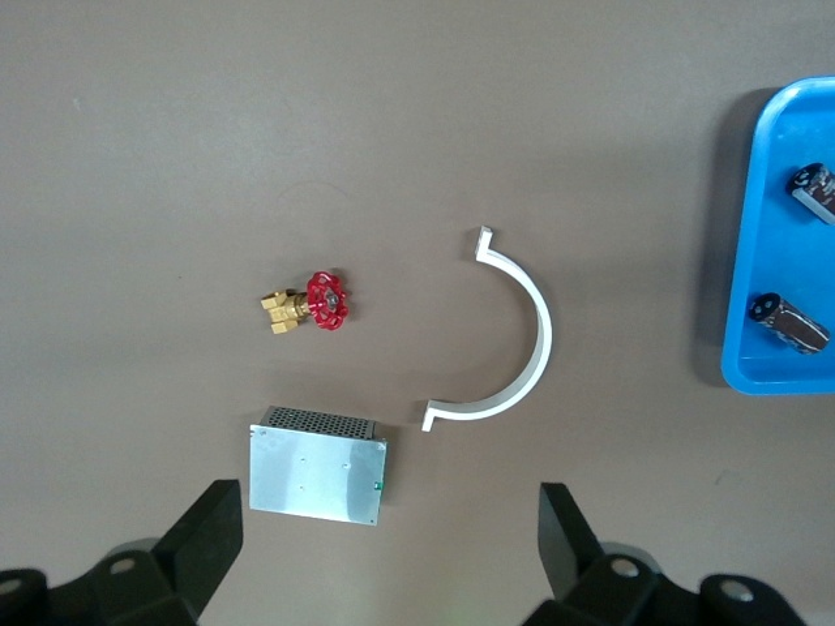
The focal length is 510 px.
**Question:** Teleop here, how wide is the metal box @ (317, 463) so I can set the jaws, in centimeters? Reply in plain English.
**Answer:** The physical width of the metal box @ (317, 463) comes out to 12.8 cm.

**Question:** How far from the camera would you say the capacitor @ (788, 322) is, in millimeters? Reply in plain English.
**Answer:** Measured from the camera, the capacitor @ (788, 322) is 434 mm away.

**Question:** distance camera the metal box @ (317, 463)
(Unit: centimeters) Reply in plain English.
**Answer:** The distance from the camera to the metal box @ (317, 463) is 48.6 cm.

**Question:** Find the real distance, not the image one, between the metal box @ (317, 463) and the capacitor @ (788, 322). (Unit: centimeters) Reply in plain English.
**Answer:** The distance separating the metal box @ (317, 463) and the capacitor @ (788, 322) is roughly 44.3 cm.

